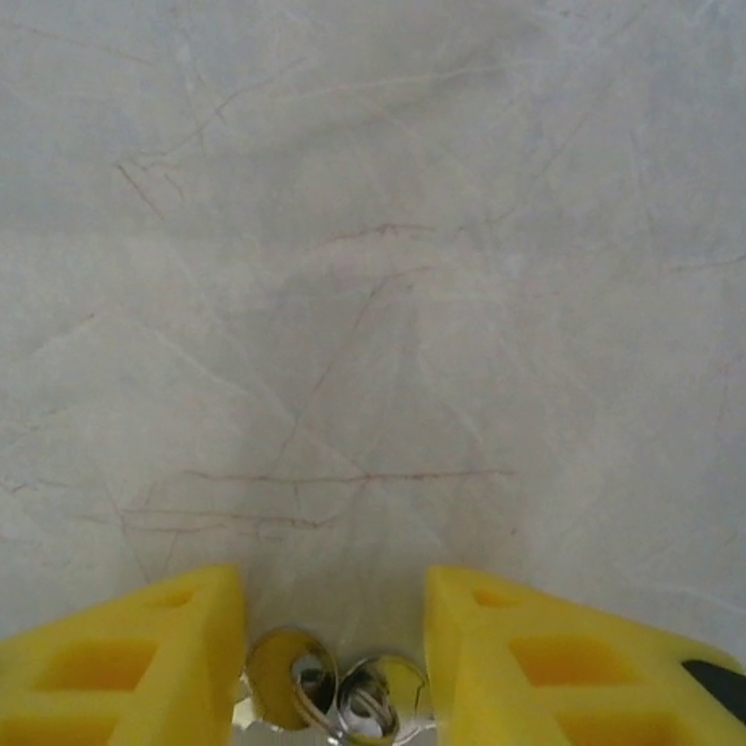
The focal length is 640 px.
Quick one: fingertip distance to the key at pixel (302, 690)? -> 0.014 m
